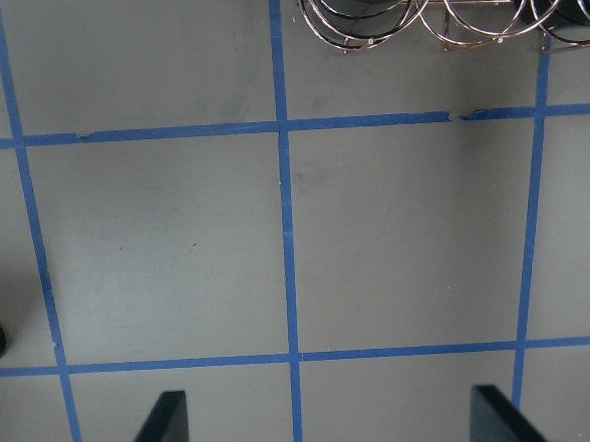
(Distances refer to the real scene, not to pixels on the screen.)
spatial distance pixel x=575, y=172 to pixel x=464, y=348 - 20.7 cm.
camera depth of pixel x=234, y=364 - 49.1 cm.
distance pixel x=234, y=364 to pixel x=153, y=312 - 10.1 cm.
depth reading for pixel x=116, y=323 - 47.8 cm.
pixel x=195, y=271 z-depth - 46.4 cm.
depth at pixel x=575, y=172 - 44.2 cm.
